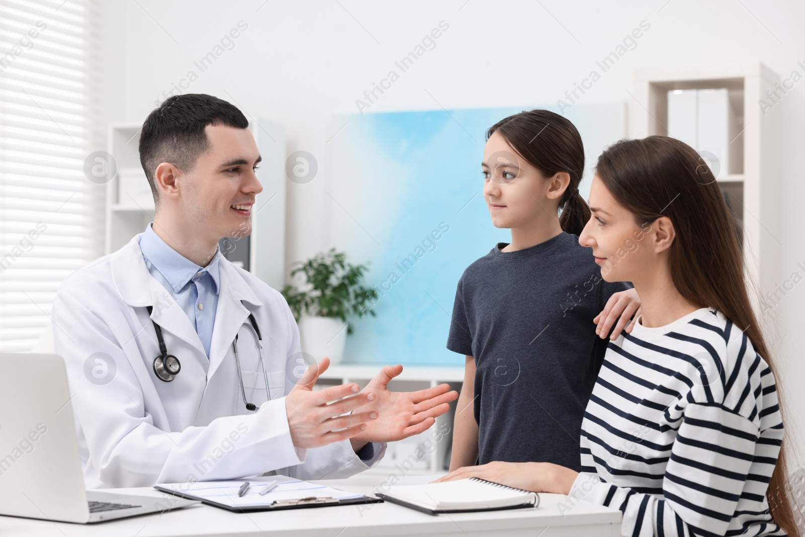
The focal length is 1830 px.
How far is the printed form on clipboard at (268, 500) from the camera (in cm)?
244.3
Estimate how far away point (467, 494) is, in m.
2.411
